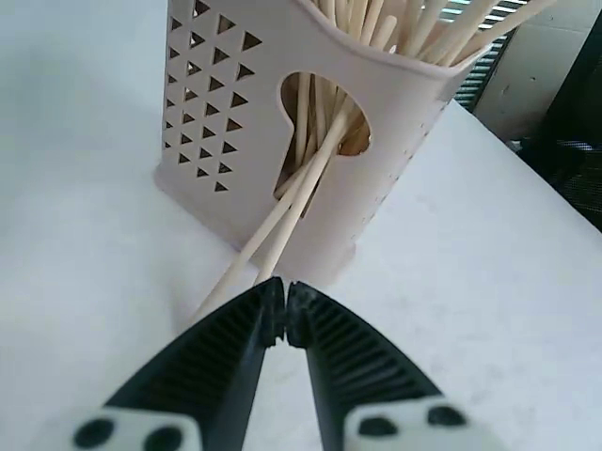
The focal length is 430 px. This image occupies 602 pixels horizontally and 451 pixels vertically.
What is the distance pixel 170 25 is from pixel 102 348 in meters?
0.167

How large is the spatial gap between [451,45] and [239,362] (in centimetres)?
15.6

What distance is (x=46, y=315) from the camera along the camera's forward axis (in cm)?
22.0

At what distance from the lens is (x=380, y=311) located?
0.957 feet

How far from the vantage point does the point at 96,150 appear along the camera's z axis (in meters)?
0.304

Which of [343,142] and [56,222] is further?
[56,222]

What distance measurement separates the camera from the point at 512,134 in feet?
4.097

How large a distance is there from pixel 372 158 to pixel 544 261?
27.6 centimetres

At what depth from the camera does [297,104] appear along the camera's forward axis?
8.58 inches

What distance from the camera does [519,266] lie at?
37.7 cm

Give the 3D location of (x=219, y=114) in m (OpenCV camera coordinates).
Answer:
(-0.041, -0.056, 0.230)

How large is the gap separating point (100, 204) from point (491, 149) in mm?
423

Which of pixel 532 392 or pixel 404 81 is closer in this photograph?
pixel 404 81

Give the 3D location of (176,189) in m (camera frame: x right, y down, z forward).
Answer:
(-0.081, -0.020, 0.291)

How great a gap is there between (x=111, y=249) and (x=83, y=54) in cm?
21.0

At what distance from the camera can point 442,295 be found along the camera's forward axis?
0.322 metres

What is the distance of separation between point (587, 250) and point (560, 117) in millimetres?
336

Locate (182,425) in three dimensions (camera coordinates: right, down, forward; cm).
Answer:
(-2.0, 3.6, 7.5)

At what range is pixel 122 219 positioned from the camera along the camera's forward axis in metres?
0.274

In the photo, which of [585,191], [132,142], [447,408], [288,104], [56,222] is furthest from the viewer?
[585,191]

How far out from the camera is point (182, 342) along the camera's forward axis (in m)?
0.100

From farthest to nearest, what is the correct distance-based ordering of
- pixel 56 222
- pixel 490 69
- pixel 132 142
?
1. pixel 490 69
2. pixel 132 142
3. pixel 56 222

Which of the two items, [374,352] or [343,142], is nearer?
[374,352]
